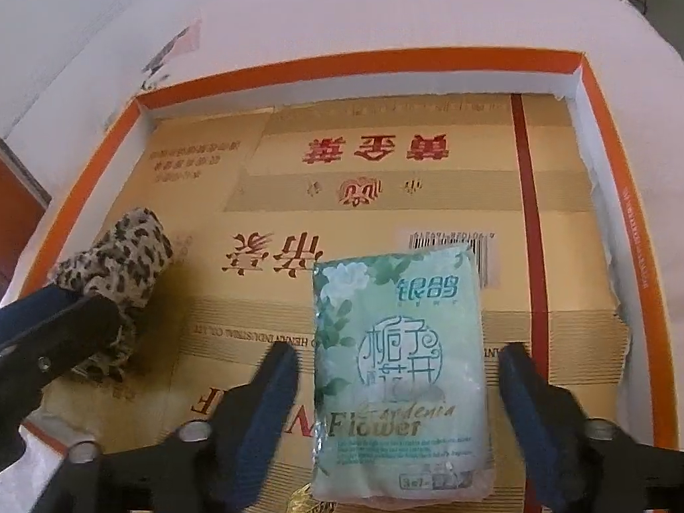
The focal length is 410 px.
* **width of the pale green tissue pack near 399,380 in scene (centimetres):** 5.0
